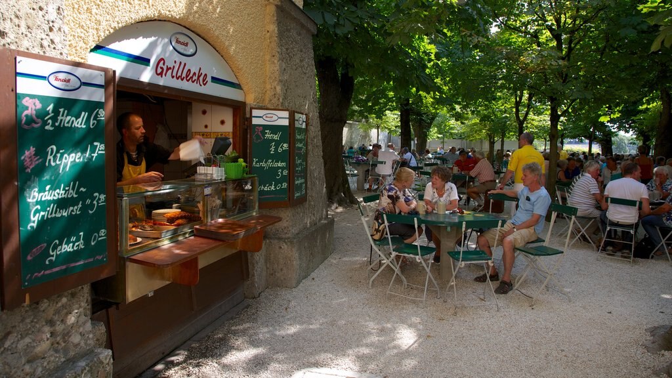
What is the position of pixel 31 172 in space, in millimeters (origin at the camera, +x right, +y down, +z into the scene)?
(-1517, -83, 2324)

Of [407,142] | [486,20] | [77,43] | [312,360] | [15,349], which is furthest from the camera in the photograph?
[407,142]

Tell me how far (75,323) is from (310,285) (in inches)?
123

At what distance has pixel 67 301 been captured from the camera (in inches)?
105

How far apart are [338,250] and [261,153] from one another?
258 centimetres

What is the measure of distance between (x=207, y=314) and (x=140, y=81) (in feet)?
7.07

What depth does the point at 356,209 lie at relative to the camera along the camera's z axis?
10.8 m

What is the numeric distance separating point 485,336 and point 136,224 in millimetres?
3110

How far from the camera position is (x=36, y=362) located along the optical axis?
8.10 ft

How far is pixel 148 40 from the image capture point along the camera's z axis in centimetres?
368

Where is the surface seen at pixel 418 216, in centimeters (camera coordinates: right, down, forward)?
(93, 31, 529)

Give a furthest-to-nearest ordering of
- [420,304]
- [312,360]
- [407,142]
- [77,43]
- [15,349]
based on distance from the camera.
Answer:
[407,142], [420,304], [312,360], [77,43], [15,349]

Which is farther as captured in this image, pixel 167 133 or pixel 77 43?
pixel 167 133

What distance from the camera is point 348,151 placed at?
87.9 ft

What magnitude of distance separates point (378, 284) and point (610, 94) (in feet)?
20.4

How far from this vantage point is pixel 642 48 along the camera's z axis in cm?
852

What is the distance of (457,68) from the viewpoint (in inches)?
432

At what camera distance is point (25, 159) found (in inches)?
90.4

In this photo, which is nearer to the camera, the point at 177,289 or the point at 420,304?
the point at 177,289

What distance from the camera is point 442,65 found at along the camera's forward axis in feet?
40.9

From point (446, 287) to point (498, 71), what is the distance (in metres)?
6.23

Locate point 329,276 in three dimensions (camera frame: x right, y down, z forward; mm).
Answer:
(-79, 1117, 5953)

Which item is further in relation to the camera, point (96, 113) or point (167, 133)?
point (167, 133)
